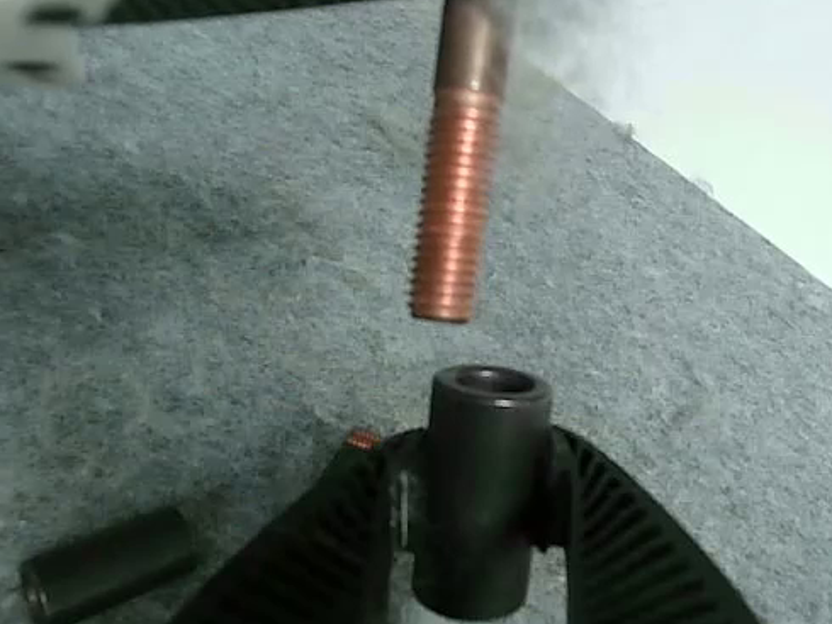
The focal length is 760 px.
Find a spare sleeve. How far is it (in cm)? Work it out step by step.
Location: (109, 567)
Opposite edges: (94, 533), (125, 603)
Size in the image = √((125 − 94)² + (603 − 533)²) = 77 px
Physical size ≈ 1.9 cm
Depth = focal length × physical size ÷ size in the image = 760 × 1.9 ÷ 77 = 18.8 cm
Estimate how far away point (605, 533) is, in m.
0.102
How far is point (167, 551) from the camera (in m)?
0.189
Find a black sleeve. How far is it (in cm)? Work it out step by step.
Location: (488, 407)
Opposite edges: (453, 618), (496, 366)
Size in the image = √((496 − 453)² + (618 − 366)²) = 256 px
Physical size ≈ 4.1 cm
Depth = focal length × physical size ÷ size in the image = 760 × 4.1 ÷ 256 = 12.2 cm
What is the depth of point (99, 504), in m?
0.199
